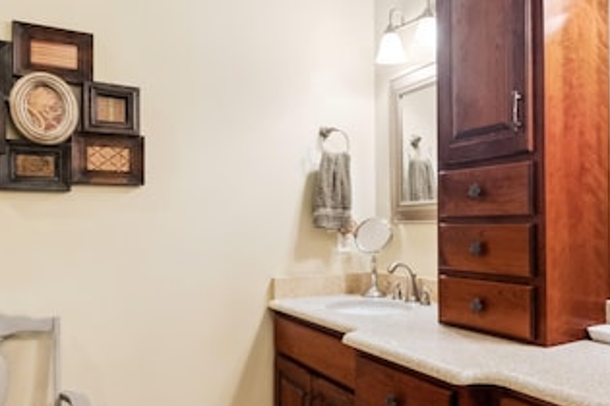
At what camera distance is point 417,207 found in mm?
2275

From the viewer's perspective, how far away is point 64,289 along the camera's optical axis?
2.08 meters

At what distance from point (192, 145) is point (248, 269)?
59 cm

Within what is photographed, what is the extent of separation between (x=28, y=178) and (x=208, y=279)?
74cm

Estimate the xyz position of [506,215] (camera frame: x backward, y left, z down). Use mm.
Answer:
(-1385, -592, 37)

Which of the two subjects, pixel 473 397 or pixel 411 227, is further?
pixel 411 227

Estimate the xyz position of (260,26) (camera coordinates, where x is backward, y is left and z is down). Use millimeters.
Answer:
(-2445, 172, -806)

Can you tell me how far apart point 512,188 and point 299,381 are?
4.01 ft

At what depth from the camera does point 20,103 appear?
1989 mm

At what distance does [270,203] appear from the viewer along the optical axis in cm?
242

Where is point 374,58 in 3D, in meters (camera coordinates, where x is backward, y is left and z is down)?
(-2.68, -0.39, -0.76)

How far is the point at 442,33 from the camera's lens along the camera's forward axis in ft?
5.42

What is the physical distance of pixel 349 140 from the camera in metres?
2.60

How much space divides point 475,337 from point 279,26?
1.72 metres

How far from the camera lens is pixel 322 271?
8.27ft

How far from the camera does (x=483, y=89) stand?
4.85ft

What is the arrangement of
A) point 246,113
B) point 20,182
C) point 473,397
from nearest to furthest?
point 473,397 → point 20,182 → point 246,113

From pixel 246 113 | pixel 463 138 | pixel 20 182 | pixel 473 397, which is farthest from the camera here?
pixel 246 113

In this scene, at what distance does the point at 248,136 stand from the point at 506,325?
1.47 m

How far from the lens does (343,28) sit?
8.58 feet

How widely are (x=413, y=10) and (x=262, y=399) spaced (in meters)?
1.95

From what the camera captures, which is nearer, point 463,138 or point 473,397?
point 473,397
